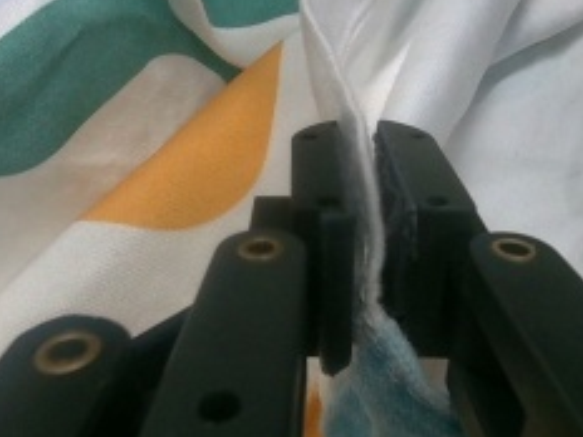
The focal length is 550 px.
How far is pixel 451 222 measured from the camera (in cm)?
8.3

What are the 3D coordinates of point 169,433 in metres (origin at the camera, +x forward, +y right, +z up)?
(0.052, -0.011, -0.020)

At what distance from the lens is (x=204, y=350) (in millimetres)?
62

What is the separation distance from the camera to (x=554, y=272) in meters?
0.072

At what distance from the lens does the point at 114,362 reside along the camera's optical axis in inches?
2.46

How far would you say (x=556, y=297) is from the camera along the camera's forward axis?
0.067m

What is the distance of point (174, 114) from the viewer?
0.624 feet

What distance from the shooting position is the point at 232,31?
0.191 meters

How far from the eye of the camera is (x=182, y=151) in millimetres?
177

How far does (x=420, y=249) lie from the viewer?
0.273 feet
